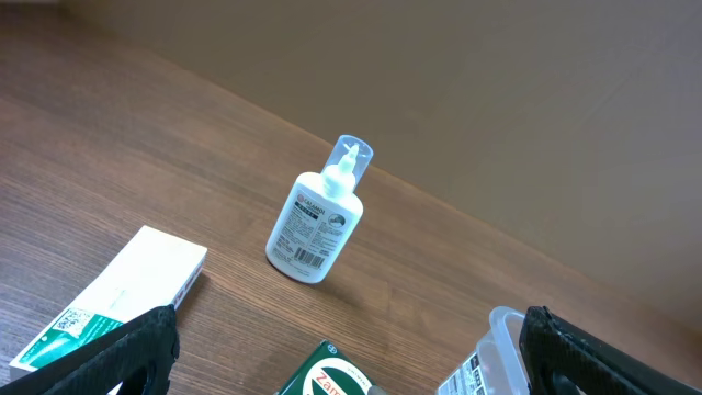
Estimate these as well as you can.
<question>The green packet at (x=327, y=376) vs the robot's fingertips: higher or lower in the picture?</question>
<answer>Lower</answer>
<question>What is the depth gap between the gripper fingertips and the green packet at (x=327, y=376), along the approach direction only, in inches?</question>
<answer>Approx. 3.6 in</answer>
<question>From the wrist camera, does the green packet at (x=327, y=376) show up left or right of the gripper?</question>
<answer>Left</answer>
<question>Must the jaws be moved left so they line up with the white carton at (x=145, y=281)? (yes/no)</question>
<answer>Yes</answer>
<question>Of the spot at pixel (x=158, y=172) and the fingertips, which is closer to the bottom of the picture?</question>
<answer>The fingertips</answer>
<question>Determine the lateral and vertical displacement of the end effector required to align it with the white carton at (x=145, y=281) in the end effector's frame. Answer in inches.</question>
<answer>Left: 5.4 in / down: 3.1 in</answer>
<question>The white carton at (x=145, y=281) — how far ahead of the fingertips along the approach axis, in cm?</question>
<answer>Approx. 11.5 cm</answer>
